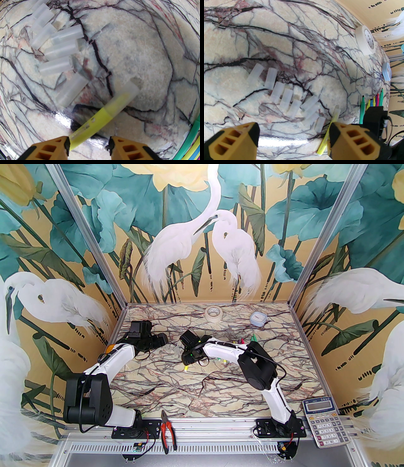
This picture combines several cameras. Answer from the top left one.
Question: You're trying to reach the pale translucent pen cap at column 127, row 92. Move left or right? Use a full sentence.
Answer: Relative to the gripper, the pale translucent pen cap at column 127, row 92 is on the right.

Question: Could you tell me how far to the left or right the yellow marker at column 100, row 118 is from the fingers? Use a full sentence.
Answer: The lateral offset of the yellow marker at column 100, row 118 from the gripper fingertips is 0.7 cm to the right.

Question: After a 2 cm push forward along its pointing axis, is the end effector still shy of the yellow marker at column 100, row 118?
Answer: Nope

Question: Vertically, in the tool's frame, how far is it from the tool tip's line to the pale translucent pen cap at column 127, row 92? Use a full sentence.
Answer: The up/down move of the end effector in its own frame that lines it up with the pale translucent pen cap at column 127, row 92 is 3.2 cm up.

